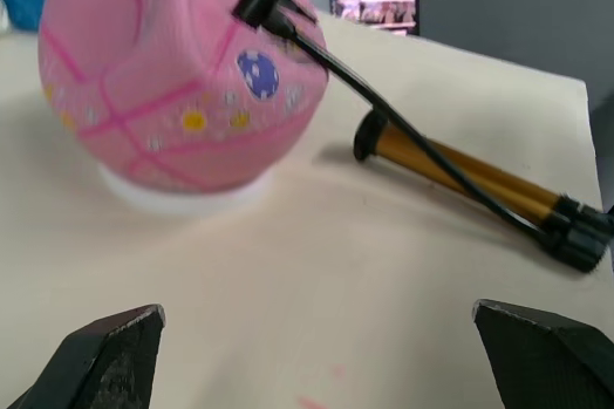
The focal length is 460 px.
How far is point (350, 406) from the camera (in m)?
0.19
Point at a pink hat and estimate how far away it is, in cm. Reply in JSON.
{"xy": [186, 100], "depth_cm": 19.9}
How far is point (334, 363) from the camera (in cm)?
20.3
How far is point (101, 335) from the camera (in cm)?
7.4
